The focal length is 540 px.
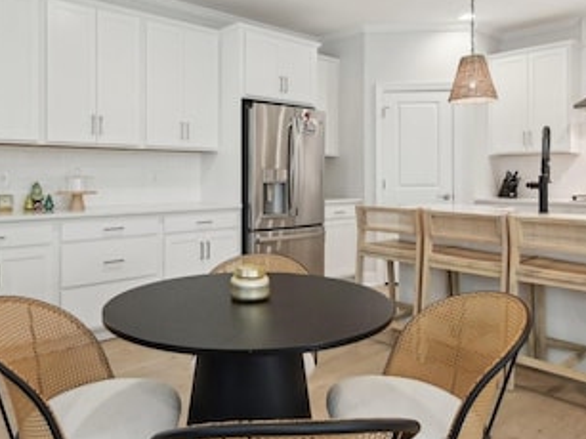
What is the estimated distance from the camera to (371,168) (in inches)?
218

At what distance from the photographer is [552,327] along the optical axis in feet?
10.5

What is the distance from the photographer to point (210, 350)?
4.38 feet

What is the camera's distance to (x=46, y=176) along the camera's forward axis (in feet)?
12.7

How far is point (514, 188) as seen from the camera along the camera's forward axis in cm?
566

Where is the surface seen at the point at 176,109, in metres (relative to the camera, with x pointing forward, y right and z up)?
(4.27, -0.94, 0.89)

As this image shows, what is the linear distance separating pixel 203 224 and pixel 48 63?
1591mm

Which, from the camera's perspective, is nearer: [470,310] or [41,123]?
[470,310]

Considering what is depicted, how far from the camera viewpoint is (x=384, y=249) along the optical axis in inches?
137

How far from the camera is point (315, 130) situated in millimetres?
4991

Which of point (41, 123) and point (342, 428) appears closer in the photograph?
point (342, 428)

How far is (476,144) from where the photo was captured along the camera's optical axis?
5567 millimetres

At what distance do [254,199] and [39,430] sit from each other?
10.5ft

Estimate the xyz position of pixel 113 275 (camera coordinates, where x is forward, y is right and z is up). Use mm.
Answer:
(3677, -1231, -374)

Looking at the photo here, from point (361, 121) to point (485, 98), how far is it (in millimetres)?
2303

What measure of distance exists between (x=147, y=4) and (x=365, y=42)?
2.25 m

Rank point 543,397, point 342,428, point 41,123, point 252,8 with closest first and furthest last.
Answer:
point 342,428, point 543,397, point 41,123, point 252,8

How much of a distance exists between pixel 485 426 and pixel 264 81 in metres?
3.60

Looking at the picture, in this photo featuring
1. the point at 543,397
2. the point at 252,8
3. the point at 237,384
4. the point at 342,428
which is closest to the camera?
the point at 342,428

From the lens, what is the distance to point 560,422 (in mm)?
2631

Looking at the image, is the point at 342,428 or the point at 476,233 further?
the point at 476,233

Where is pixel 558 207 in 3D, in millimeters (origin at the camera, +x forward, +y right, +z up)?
(4704, 2210, 123)

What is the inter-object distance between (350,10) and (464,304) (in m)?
3.78
